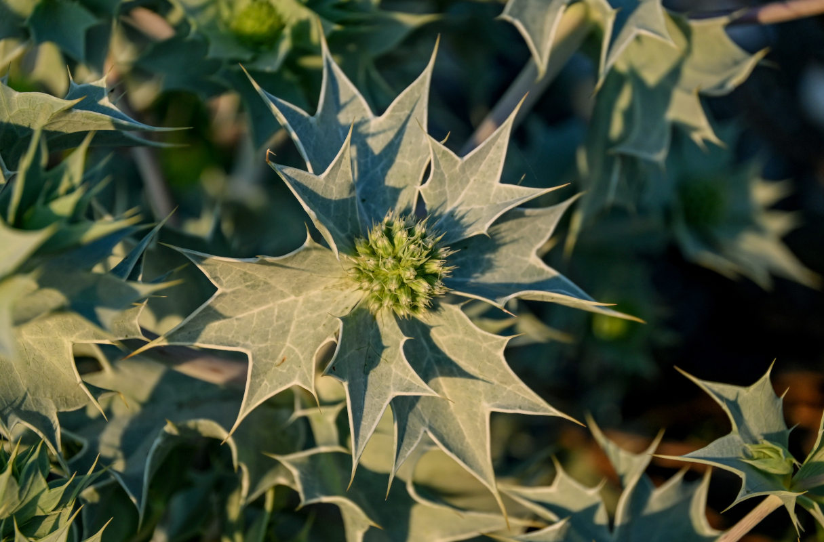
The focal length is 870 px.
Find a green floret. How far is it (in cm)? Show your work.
Position in the image: (401, 266)
Opposite edges: (386, 214), (414, 315)
Size in pixels = √((414 − 386)² + (315 − 214)²) = 105 px
Physical size ≈ 2.0 cm
Depth = focal length × physical size ÷ size in pixels = 870 × 2.0 ÷ 105 = 16.6 cm
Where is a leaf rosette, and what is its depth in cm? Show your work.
Position in the image: (387, 271)
Opposite edges: (325, 47), (496, 495)
Size in pixels = √((496 − 325)² + (495 − 47)²) = 480 px
Physical size ≈ 9.4 cm
Depth = focal length × physical size ÷ size in pixels = 870 × 9.4 ÷ 480 = 17.0 cm
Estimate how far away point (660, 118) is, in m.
0.227
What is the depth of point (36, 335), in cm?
16.0
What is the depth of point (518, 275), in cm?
17.7
